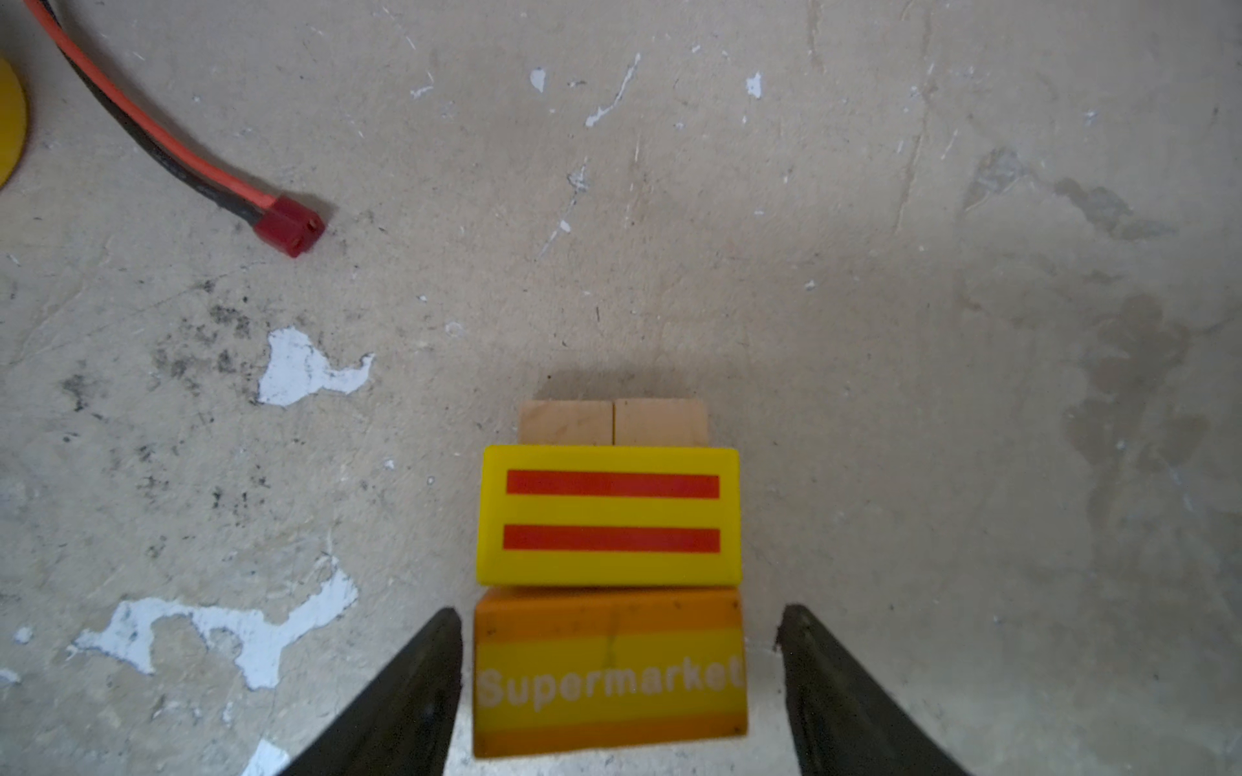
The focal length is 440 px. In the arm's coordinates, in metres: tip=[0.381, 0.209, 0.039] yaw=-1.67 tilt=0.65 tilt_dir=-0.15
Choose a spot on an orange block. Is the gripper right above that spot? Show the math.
Orange block: at (609, 678)
Spot straight below the gripper: (615, 635)
Offset right in the image ≈ -0.001 m
Offset up in the image ≈ -0.005 m
Image right, in the arm's axes = (cos(yaw), sin(yaw)) = (cos(-1.67), sin(-1.67)) = (-0.099, -0.995)
Image up, in the arm's axes = (-sin(yaw), cos(yaw)) = (0.995, -0.099)
Move = offset right × image right + offset up × image up = -0.001 × (-0.099, -0.995) + (-0.005) × (0.995, -0.099) = (-0.005, 0.001) m
Target = tip + move = (0.381, 0.209) + (-0.005, 0.001) = (0.376, 0.210) m
Length of the move = √((-0.005)² + 0.001²) = 0.005 m
Lined up (within 0.02 m)? 0.005 < 0.02, so yes
